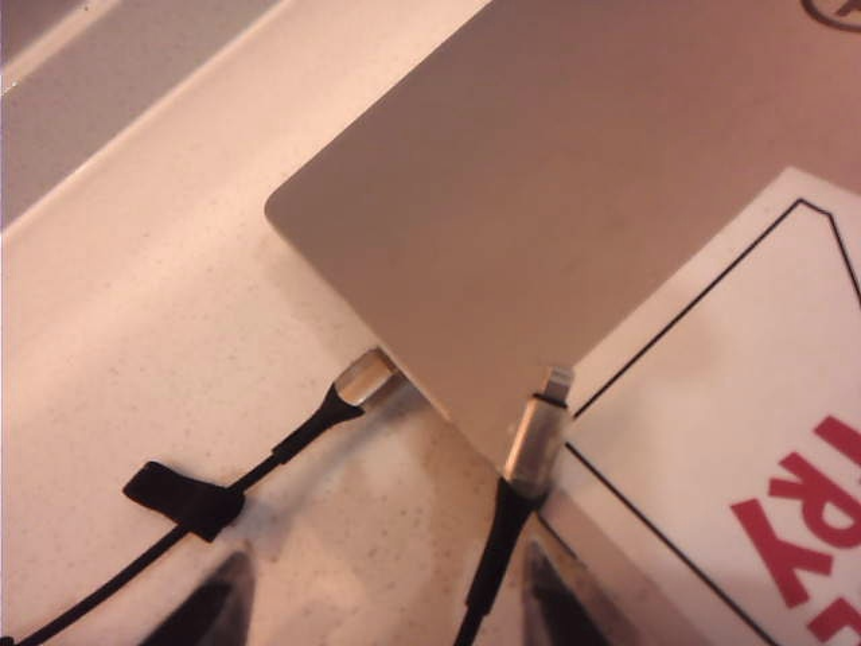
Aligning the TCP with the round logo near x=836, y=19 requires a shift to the right.
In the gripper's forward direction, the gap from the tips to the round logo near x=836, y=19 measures 11.7 centimetres.
